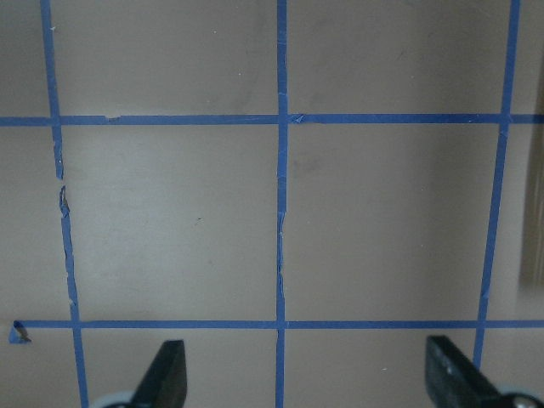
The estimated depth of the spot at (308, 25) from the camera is 0.41 metres.
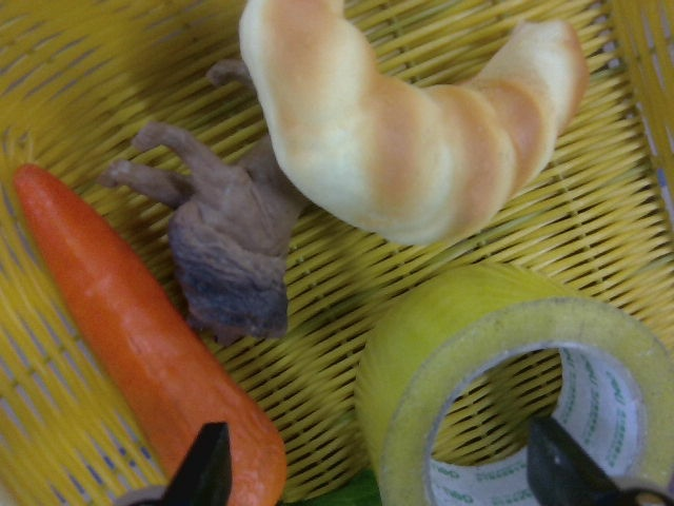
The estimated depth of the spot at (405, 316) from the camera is 0.18 metres.
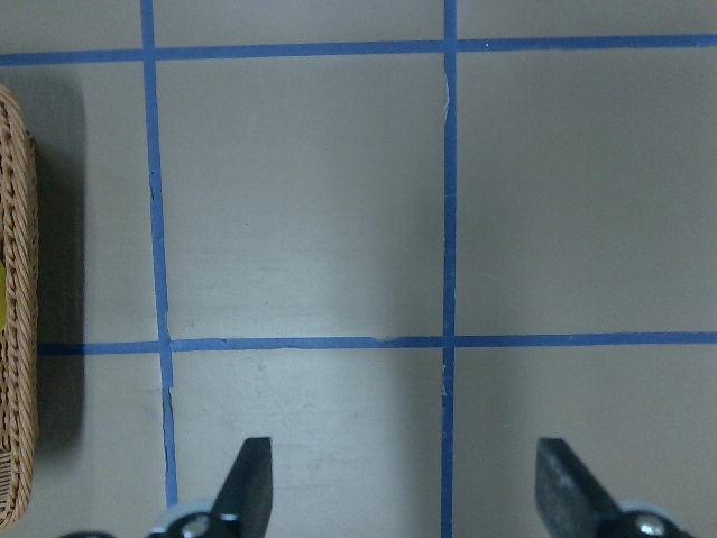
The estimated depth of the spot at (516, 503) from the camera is 0.45 metres.
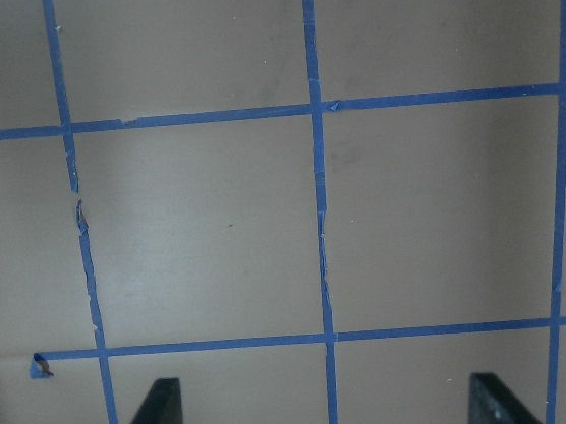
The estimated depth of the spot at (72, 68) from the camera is 0.46 metres.
